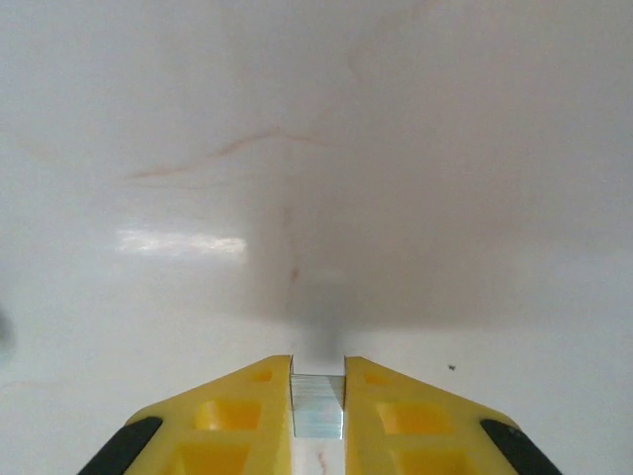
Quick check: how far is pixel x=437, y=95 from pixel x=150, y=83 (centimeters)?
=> 5.8 centimeters
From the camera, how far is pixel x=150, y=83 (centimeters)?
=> 7.9 centimeters
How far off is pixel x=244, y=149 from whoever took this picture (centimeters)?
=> 8.4 centimeters
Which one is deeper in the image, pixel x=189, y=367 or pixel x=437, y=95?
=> pixel x=189, y=367
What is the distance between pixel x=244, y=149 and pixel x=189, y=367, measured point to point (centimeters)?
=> 6.9 centimeters
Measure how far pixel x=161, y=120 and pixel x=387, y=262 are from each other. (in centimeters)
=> 6.0 centimeters
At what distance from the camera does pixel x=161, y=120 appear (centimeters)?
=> 8.2 centimeters
